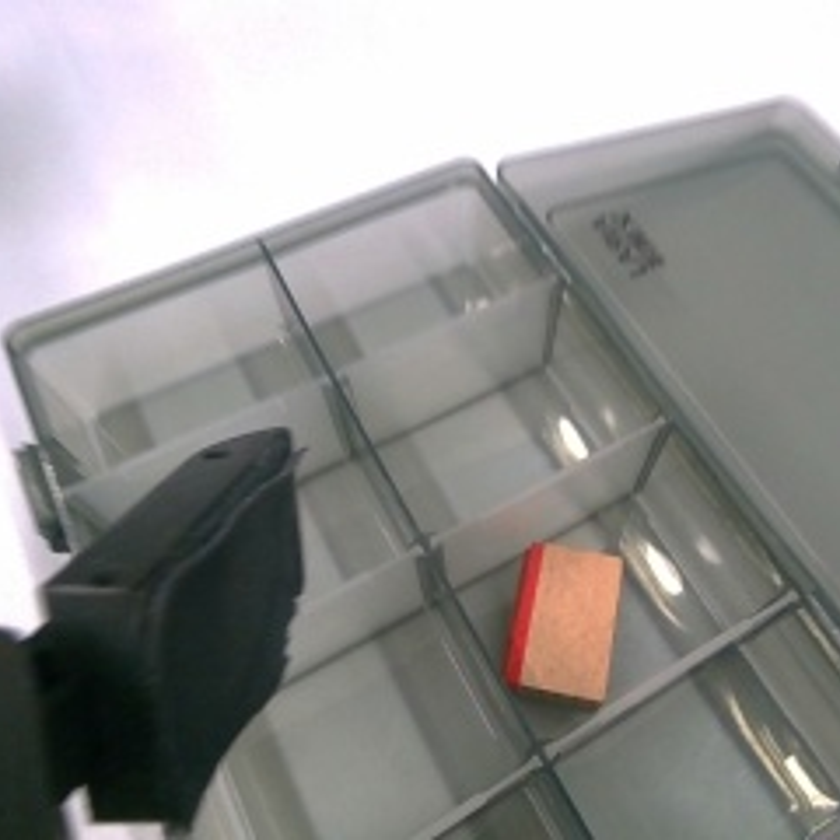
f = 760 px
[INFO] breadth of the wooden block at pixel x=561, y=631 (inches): 0.9
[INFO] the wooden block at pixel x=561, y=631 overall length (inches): 1.4
